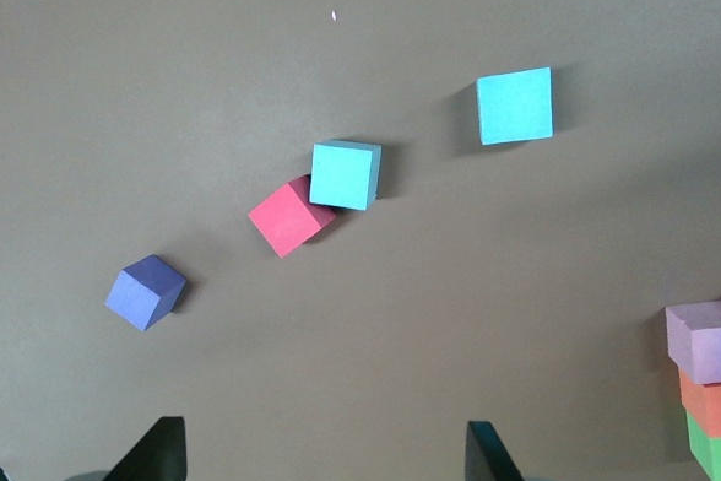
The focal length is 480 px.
Q1. Could you estimate how far the light blue block located at column 346, row 167 is from the fingertips of the gripper, in m? Return JSON.
A1. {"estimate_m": 0.341}

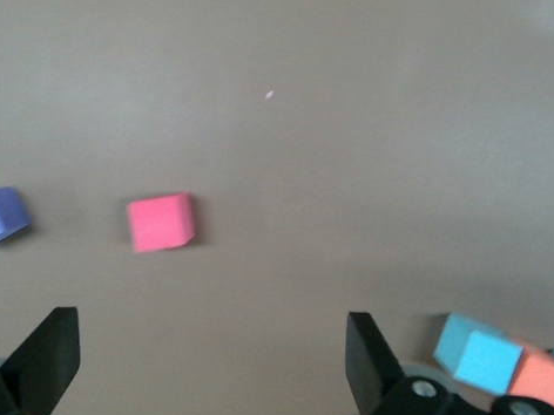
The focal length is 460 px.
Q2. Could you estimate how far the pink block located at column 161, row 222 is from the fingertips of the gripper, in m? Return JSON.
A2. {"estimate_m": 0.383}

